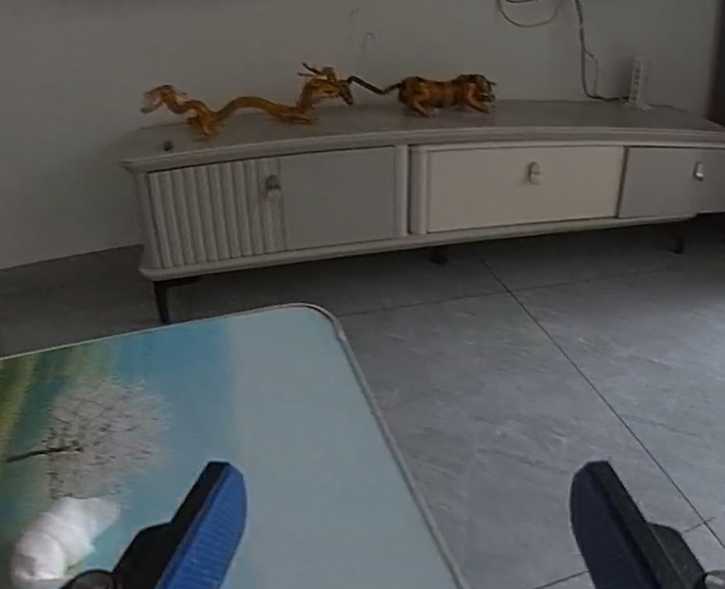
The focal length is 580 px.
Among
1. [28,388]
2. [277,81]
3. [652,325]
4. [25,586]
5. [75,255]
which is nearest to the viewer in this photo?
[25,586]

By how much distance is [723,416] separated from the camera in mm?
978

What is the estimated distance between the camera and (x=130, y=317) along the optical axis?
1.364 metres

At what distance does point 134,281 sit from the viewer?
1.522m

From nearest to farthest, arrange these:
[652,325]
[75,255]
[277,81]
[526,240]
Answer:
[652,325]
[277,81]
[75,255]
[526,240]

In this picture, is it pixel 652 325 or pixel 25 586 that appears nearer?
pixel 25 586

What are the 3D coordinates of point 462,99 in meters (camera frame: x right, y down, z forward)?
(0.247, -0.498, 1.404)

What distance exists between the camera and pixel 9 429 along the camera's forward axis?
0.357 meters

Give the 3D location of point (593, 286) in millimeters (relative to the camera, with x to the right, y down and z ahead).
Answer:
(608, -24, 1449)

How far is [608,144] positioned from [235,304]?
103.7cm

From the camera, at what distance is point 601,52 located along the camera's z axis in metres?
1.554

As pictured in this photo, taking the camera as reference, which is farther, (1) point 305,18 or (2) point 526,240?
(2) point 526,240

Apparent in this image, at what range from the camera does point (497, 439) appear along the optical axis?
976 mm

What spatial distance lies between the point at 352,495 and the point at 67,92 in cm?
138.7

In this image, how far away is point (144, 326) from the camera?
4.351ft

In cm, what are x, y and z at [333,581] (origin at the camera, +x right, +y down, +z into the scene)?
(-1.6, 14.0, 25.9)

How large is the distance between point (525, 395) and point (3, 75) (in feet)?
4.870

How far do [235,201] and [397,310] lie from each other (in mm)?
452

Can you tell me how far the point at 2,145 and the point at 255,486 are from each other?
1452 millimetres

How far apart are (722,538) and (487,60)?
4.330 ft

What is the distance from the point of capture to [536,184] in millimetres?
1401

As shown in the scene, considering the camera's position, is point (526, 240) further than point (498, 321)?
Yes

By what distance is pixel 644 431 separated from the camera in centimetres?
96.1
